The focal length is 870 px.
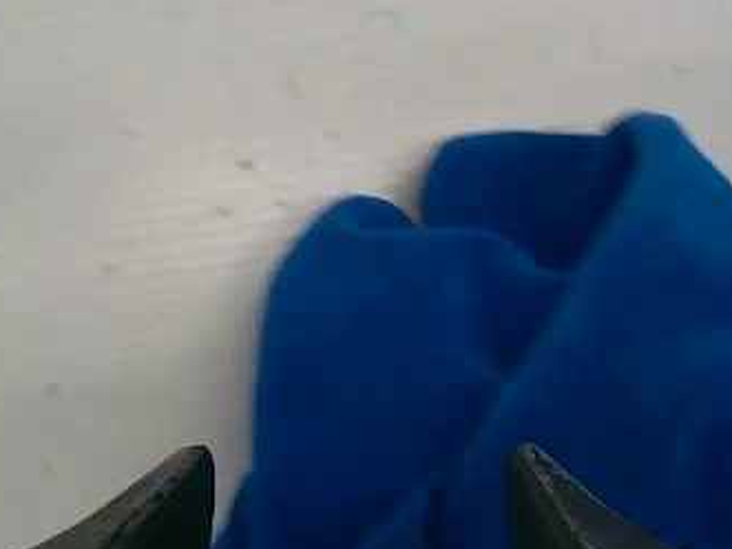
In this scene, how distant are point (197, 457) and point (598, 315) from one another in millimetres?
98

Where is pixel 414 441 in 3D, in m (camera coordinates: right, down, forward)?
(0.012, 0.041, 0.209)

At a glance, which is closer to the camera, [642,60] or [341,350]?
[341,350]

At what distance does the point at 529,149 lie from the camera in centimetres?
26.6

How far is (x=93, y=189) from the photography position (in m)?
0.25

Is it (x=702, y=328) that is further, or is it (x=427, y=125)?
(x=427, y=125)

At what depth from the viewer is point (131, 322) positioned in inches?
9.67

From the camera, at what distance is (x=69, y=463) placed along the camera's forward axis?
23.6 cm

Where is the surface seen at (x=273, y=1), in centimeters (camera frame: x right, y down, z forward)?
(-2.8, -8.4, 27.1)

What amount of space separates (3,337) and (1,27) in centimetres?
8.8

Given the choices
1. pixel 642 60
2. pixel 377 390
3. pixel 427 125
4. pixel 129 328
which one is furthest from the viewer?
pixel 642 60

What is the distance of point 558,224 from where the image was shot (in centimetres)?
25.7

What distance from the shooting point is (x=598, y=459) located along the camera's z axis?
192 millimetres

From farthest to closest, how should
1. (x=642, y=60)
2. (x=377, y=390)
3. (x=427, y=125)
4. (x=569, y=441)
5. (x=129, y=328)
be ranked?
(x=642, y=60), (x=427, y=125), (x=129, y=328), (x=377, y=390), (x=569, y=441)

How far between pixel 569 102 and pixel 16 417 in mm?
196

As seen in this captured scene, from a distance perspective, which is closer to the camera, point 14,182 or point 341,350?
point 341,350

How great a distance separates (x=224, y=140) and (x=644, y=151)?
4.75 inches

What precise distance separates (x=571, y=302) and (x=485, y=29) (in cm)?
12.7

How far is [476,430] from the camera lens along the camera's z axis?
0.20 metres

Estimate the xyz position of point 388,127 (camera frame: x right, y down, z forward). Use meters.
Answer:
(0.007, -0.046, 0.273)

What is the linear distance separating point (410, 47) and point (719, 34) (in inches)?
4.62

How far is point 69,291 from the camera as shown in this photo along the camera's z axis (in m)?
0.24

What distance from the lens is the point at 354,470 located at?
20.8 centimetres
